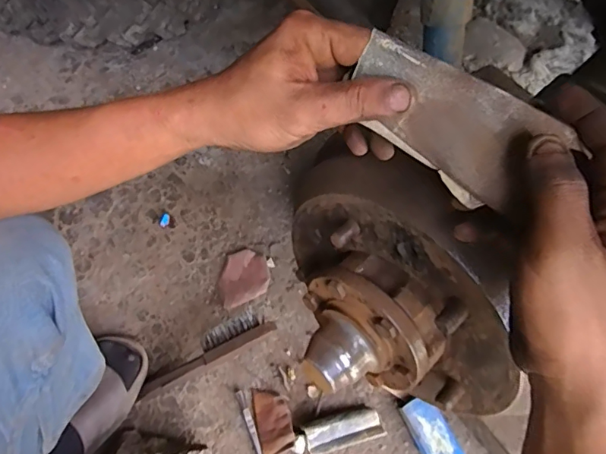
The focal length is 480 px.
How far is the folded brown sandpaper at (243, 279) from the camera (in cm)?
86.1
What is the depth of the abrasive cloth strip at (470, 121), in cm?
28.0
